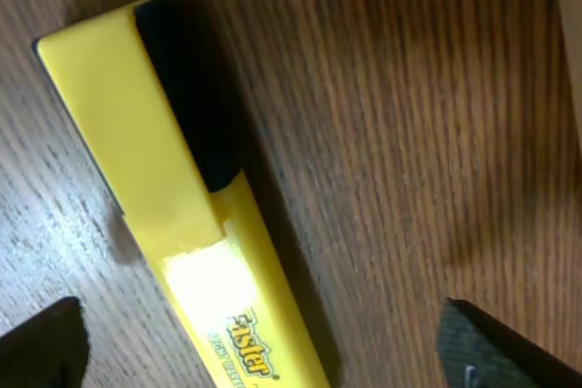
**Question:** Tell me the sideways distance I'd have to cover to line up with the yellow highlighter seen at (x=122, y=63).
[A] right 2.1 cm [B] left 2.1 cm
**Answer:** [B] left 2.1 cm

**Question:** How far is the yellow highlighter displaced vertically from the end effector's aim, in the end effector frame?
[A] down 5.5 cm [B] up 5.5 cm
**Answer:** [B] up 5.5 cm

